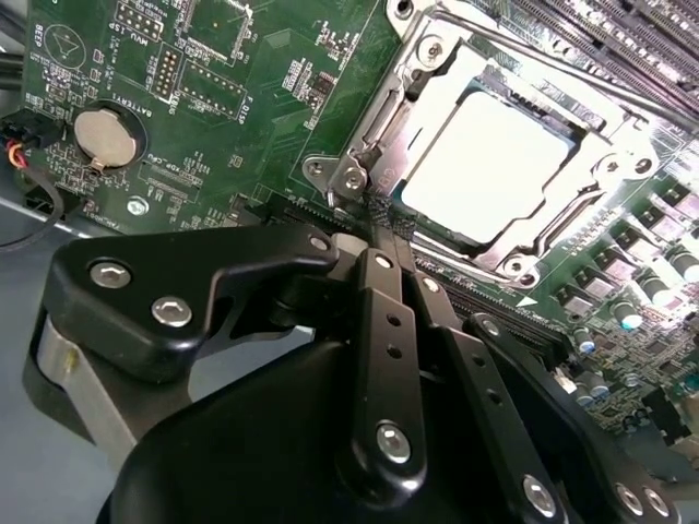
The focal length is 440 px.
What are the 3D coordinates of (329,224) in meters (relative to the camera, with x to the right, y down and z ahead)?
(-0.007, -0.013, 0.161)

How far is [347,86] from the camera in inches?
5.26

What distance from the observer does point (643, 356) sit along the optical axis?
0.194m

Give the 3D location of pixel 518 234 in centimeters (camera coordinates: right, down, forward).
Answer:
(6.0, -0.9, 15.3)

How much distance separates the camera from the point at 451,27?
11.9 centimetres

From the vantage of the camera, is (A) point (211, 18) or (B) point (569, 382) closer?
(A) point (211, 18)

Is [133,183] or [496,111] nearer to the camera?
[496,111]

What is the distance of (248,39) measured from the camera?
12.8 centimetres

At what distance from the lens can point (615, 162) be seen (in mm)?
137

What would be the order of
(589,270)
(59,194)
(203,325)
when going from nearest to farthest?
(203,325)
(59,194)
(589,270)

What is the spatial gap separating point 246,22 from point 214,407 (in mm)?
110

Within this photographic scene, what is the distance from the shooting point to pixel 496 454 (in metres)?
0.069

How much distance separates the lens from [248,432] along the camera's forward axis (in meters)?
0.063

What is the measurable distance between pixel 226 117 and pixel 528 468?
0.420 ft

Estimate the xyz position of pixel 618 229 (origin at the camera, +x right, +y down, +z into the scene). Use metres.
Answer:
(0.099, -0.011, 0.157)

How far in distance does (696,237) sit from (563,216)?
54 mm

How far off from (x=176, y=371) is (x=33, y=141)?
0.366 ft

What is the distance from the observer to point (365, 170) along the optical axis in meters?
0.143

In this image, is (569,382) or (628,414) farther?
(628,414)

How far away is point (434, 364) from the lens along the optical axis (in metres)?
0.098

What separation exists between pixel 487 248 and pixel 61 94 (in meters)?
0.154

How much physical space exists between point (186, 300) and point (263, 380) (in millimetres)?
19

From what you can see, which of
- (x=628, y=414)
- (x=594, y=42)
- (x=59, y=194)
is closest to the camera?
(x=594, y=42)
